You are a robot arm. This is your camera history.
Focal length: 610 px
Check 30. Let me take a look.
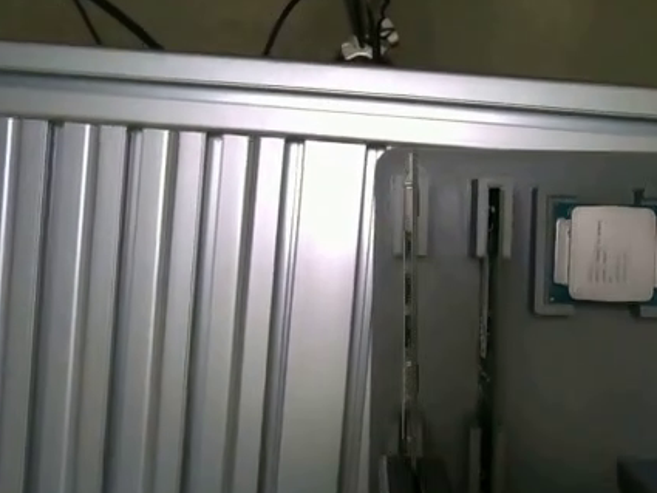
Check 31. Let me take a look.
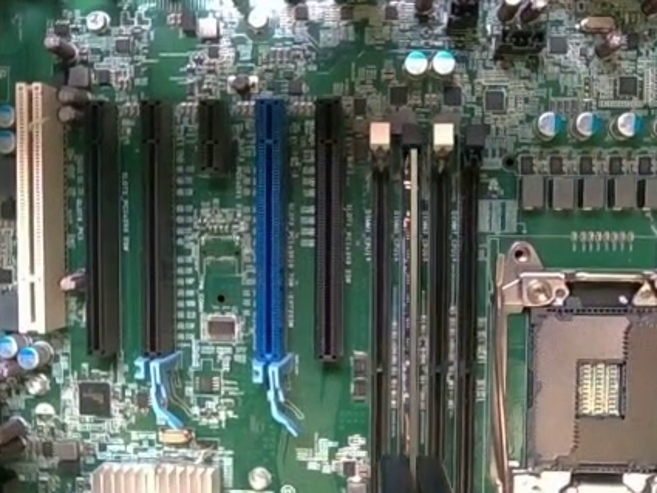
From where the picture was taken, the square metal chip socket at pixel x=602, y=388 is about 8 inches away.
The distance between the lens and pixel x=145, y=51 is 9 inches.
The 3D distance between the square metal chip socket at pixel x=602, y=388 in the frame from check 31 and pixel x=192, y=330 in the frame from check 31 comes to 6 inches.
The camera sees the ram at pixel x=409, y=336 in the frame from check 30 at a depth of 11 inches.
